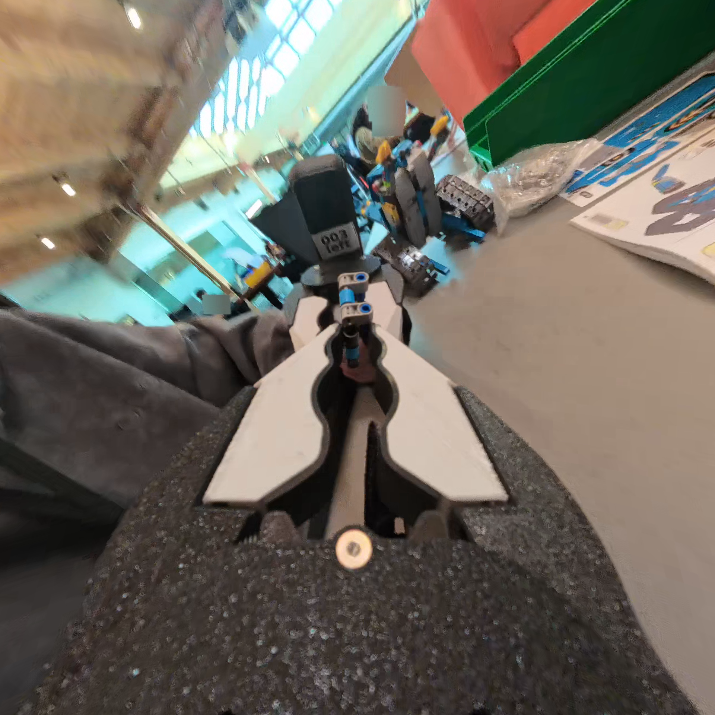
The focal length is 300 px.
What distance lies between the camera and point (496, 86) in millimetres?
548

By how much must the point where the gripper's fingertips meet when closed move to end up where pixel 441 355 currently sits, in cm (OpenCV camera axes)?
(8.3, 1.3, 14.2)

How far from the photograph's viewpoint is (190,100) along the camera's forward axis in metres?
4.102

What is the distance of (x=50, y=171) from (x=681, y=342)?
5555 mm

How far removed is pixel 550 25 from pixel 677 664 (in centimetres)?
76.2

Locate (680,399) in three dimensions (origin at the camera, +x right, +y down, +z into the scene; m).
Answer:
(0.157, 0.020, 0.146)

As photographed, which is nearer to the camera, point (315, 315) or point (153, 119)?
point (315, 315)

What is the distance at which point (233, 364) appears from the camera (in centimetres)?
40.9

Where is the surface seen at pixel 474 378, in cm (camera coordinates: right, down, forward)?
(9.6, 1.7, 24.4)

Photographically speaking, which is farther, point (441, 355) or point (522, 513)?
point (441, 355)

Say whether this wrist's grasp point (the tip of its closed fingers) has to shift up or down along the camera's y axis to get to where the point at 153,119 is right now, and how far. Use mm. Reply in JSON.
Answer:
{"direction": "up", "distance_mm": 3391}

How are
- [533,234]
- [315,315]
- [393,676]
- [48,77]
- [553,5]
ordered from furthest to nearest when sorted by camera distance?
[48,77]
[553,5]
[533,234]
[315,315]
[393,676]

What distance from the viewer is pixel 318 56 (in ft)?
15.258

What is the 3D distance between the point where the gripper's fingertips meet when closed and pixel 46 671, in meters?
0.284

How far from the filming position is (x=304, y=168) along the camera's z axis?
21.9 cm

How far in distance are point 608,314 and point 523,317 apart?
0.194 feet

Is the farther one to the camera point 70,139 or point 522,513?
point 70,139

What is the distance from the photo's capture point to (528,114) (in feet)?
1.254

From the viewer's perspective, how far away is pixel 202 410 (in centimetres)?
35.1

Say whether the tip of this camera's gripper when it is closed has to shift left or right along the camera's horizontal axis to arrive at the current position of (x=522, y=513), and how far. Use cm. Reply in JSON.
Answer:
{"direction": "right", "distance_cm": 3.4}

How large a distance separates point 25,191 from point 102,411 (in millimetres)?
5580

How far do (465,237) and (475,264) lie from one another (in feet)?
0.336

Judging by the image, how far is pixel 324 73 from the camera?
4808mm

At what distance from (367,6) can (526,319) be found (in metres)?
6.397

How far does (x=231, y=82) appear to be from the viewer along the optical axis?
4.616 meters

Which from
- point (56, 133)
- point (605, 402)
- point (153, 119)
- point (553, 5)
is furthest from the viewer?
point (153, 119)

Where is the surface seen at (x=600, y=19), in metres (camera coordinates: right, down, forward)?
(0.369, -0.513, 0.455)
